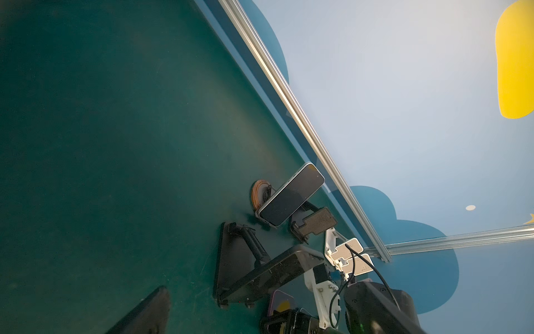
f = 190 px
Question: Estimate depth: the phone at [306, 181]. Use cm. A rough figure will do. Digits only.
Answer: 37

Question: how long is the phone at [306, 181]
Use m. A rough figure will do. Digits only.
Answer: 0.14

